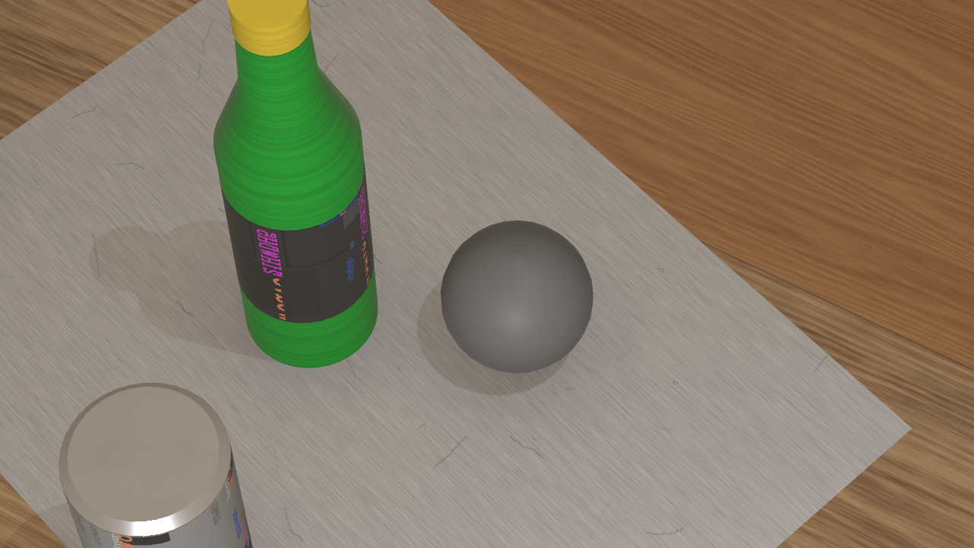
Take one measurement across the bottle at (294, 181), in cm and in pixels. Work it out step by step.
Actual size ≈ 5.9 cm
Edge pixels: (221, 189), (365, 174)
Size in the image = √((365 − 221)² + (189 − 174)²) = 145 px
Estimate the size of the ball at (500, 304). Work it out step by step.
Actual size ≈ 6.6 cm
Edge pixels: (448, 331), (584, 262)
Size in the image = √((584 − 448)² + (331 − 262)²) = 153 px
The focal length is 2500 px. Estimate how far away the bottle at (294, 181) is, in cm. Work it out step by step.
Depth = focal length × actual size ÷ size in the image = 2500 × 5.9 ÷ 145 = 101.7 cm
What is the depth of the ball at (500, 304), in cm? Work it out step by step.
Depth = focal length × actual size ÷ size in the image = 2500 × 6.6 ÷ 153 = 107.8 cm
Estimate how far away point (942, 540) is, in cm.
106.8
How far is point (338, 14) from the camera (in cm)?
121.6
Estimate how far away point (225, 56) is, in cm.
120.4
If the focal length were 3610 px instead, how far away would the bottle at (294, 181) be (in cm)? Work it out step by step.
Depth = focal length × actual size ÷ size in the image = 3610 × 5.9 ÷ 145 = 146.9 cm
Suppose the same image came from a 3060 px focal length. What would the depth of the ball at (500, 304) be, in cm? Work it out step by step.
Depth = focal length × actual size ÷ size in the image = 3060 × 6.6 ÷ 153 = 132.0 cm
